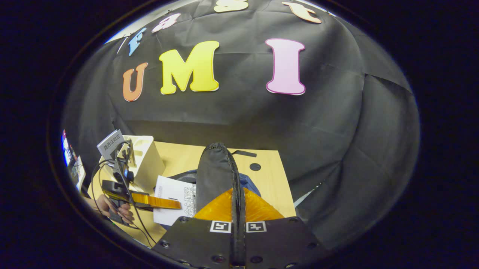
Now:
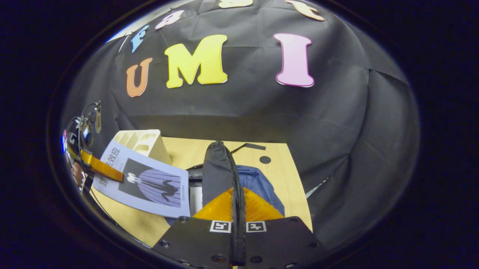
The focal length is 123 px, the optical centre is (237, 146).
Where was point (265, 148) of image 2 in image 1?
[256, 155]
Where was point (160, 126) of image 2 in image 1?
[154, 131]
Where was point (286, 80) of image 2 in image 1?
[276, 89]
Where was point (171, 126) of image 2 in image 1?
[165, 131]
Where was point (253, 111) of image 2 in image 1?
[243, 119]
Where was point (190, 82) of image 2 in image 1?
[183, 89]
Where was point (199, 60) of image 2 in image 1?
[192, 67]
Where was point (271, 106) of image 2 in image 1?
[262, 114]
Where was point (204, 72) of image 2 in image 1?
[196, 79]
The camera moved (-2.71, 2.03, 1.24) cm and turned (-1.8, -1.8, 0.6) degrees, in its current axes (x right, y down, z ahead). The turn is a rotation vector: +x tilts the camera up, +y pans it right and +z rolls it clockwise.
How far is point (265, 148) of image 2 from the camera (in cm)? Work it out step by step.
In image 1: (256, 155)
Lens distortion: small
Corrected for the turn = (256, 155) rotated by (1.8, 1.8, -0.6) degrees = (260, 151)
Parallax in x = 260 − 265 = -5 px, too small to triangulate
Estimated depth ≈ 65.3 cm
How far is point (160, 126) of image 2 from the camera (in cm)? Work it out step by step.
In image 1: (154, 131)
Lens distortion: too large to triangulate
Estimated depth ≈ 72.0 cm
